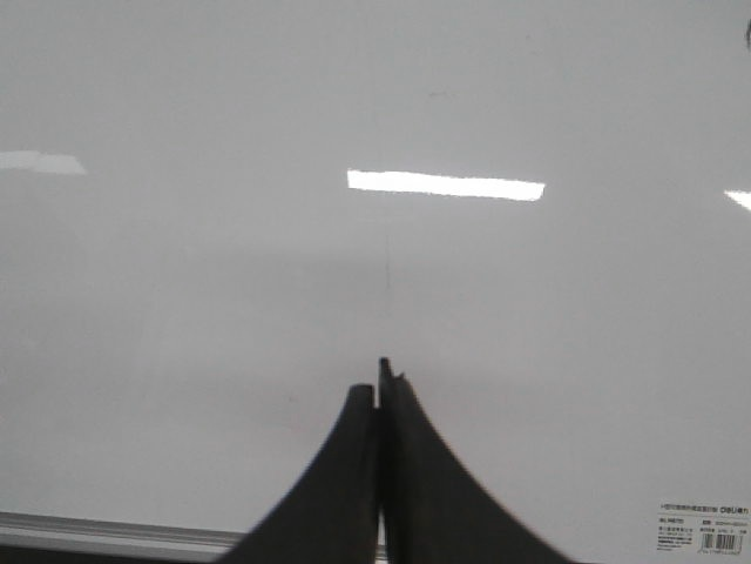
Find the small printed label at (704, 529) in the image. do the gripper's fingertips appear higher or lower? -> higher
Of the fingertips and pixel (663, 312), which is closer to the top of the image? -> pixel (663, 312)
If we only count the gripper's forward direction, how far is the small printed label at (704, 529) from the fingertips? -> 148mm
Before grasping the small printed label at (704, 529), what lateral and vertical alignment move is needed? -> right by 175mm and down by 171mm
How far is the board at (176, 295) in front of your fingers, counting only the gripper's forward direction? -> 188mm
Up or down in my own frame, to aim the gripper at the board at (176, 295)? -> down
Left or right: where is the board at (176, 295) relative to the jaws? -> left
